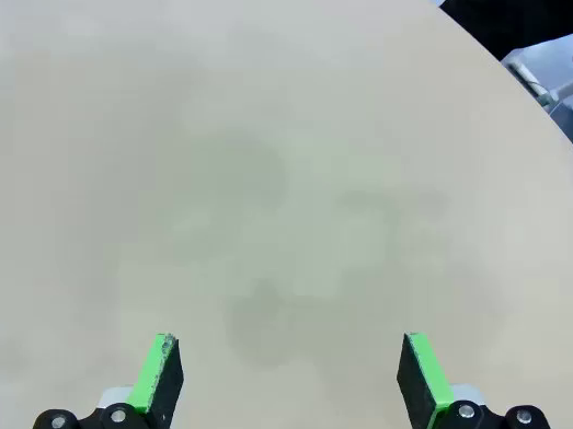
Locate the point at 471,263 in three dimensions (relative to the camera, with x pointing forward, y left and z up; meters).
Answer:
(0.285, -0.145, -0.037)

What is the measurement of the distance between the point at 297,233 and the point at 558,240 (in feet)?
0.819

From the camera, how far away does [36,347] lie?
0.219 m

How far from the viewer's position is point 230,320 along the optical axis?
0.247 meters

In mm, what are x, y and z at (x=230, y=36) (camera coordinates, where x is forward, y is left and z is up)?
(279, 42, 136)

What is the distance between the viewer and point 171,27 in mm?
272

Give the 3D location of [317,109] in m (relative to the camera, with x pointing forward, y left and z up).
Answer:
(0.281, -0.022, 0.076)

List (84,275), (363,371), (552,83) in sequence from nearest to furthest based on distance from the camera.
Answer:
(84,275) → (363,371) → (552,83)

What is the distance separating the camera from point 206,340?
0.242 m

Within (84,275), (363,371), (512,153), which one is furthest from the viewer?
(512,153)

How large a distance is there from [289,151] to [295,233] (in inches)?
2.25

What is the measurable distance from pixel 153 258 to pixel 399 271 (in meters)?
0.169

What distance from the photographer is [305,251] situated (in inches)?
10.35

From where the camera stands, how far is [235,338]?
0.245 metres

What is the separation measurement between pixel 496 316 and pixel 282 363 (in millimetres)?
178

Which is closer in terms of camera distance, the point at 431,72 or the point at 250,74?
the point at 250,74

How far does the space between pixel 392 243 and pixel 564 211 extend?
0.196 m

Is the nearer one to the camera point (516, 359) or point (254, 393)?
point (254, 393)

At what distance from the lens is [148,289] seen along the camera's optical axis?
9.47 inches

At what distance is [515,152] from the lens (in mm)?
311

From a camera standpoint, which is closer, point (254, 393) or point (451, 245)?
point (254, 393)

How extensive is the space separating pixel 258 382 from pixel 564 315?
0.937 feet

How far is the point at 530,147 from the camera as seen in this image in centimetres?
31.7
